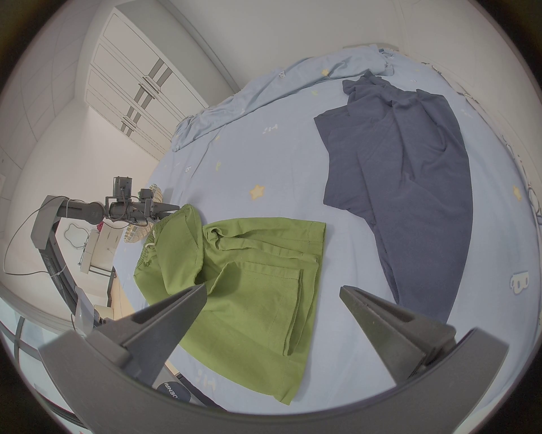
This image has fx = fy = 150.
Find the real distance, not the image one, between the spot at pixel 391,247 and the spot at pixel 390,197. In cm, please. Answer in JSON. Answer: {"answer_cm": 7.1}
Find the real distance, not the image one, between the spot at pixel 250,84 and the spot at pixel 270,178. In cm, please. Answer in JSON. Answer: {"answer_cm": 73.9}
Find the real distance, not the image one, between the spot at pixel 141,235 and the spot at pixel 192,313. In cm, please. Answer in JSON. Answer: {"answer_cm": 58.6}
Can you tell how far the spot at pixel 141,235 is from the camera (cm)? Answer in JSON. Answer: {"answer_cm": 44.2}
